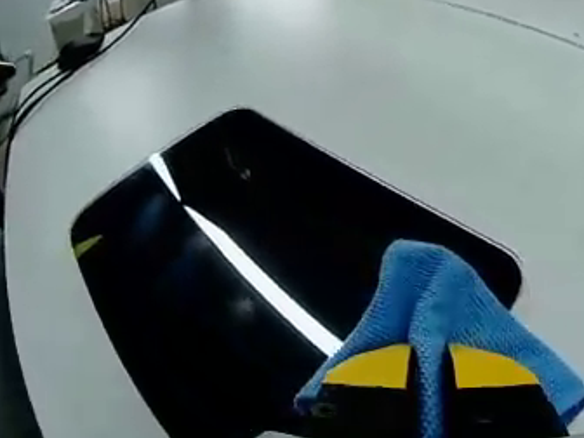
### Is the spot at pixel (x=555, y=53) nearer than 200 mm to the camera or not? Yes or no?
No

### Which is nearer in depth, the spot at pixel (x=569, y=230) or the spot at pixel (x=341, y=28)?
The spot at pixel (x=569, y=230)

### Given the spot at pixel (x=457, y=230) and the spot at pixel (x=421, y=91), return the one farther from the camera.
The spot at pixel (x=421, y=91)

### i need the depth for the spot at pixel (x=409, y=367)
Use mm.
92 mm

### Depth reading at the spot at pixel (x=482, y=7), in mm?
387 mm

